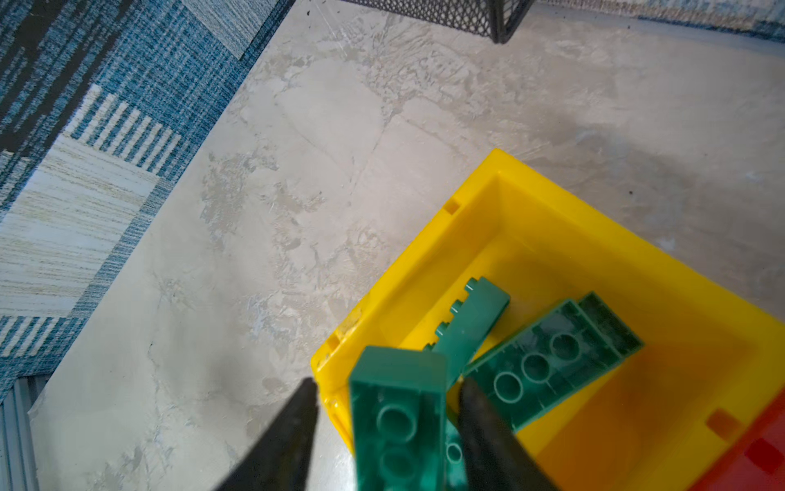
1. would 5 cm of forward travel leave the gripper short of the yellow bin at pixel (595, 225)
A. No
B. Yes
A
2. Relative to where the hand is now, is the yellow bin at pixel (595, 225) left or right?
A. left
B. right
B
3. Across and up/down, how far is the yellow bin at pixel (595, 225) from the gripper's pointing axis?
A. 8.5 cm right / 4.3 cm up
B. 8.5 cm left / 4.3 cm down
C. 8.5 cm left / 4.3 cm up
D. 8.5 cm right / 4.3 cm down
A
